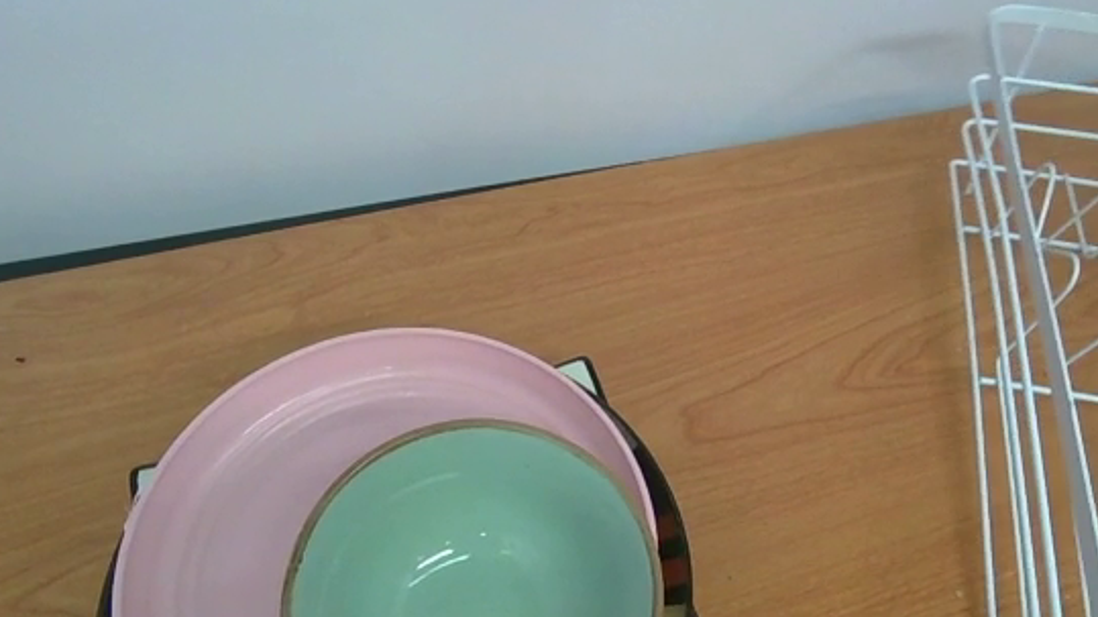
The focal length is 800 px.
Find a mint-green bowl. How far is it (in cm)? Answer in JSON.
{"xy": [475, 583], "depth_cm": 28.9}
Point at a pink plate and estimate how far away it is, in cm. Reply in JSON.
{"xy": [212, 528], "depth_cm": 31.3}
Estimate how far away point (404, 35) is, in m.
0.424
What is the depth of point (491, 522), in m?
0.292
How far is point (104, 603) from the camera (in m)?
0.290
